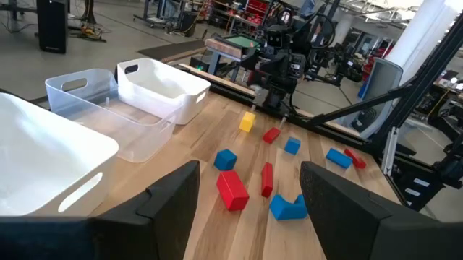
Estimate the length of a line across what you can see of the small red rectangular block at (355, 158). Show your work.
Actual size: about 7.1 cm
Edges: (347, 149), (363, 167)
Size in pixels = sqrt((363 - 347)^2 + (167 - 149)^2) = 24 px
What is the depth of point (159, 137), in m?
0.409
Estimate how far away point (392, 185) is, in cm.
60.9
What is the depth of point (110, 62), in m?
2.989
